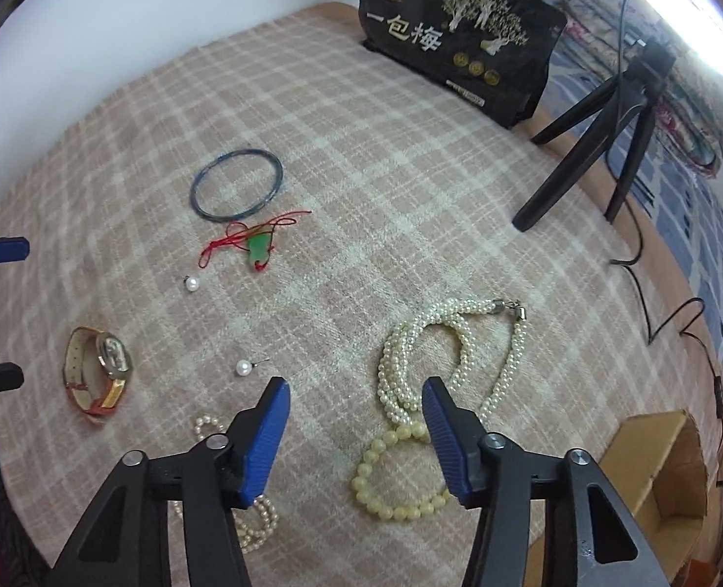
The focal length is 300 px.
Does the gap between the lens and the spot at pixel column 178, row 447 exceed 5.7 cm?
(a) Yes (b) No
(a)
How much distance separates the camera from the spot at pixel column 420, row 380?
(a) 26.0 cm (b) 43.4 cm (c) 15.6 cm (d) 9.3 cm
(c)
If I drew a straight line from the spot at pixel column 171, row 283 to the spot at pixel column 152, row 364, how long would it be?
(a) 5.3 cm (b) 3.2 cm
(a)
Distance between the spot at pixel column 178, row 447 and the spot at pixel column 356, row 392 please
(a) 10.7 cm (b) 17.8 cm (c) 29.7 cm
(a)
